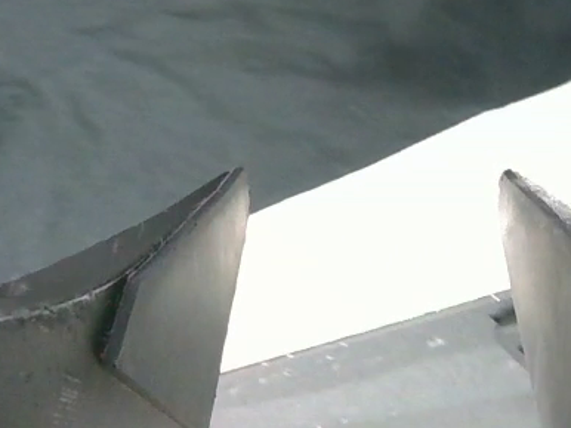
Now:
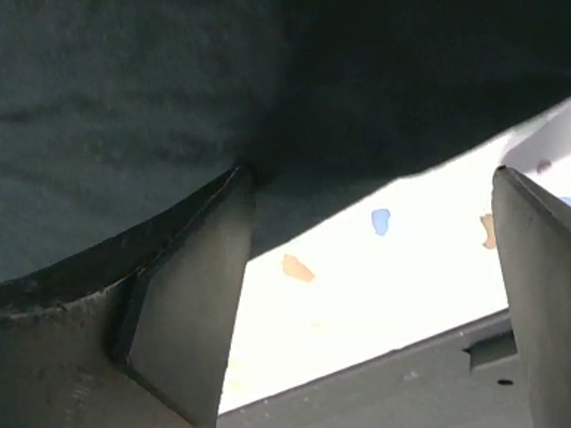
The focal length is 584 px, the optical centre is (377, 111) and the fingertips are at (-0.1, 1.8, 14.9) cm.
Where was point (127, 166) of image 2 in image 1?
[261, 75]
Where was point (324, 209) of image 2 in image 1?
[419, 132]
